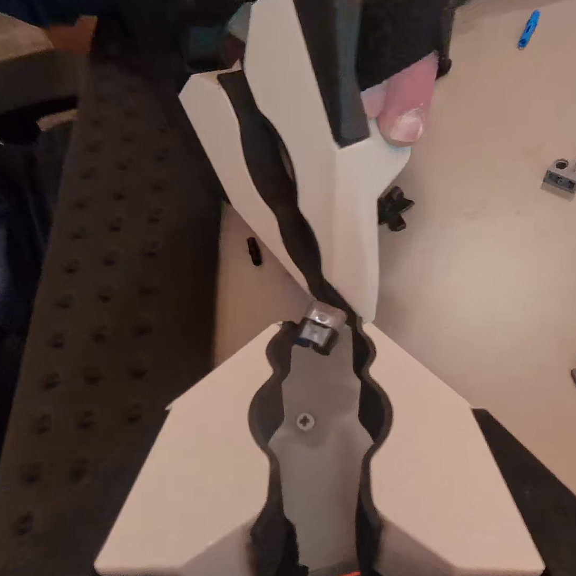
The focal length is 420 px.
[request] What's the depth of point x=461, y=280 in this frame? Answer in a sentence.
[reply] The depth of point x=461, y=280 is 19.9 centimetres.
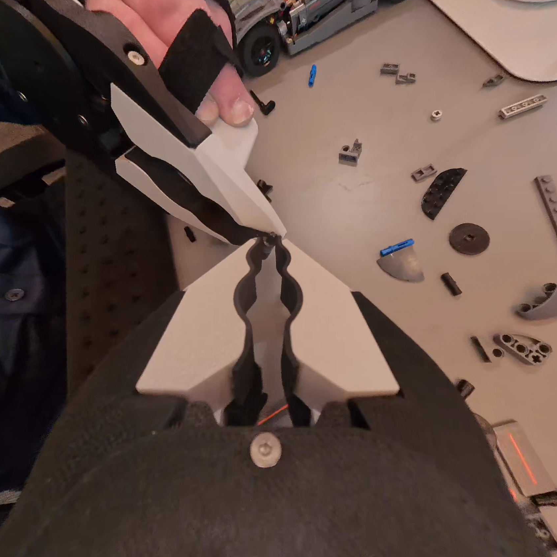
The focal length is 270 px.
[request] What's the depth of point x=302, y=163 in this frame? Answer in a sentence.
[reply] The depth of point x=302, y=163 is 24.1 centimetres.
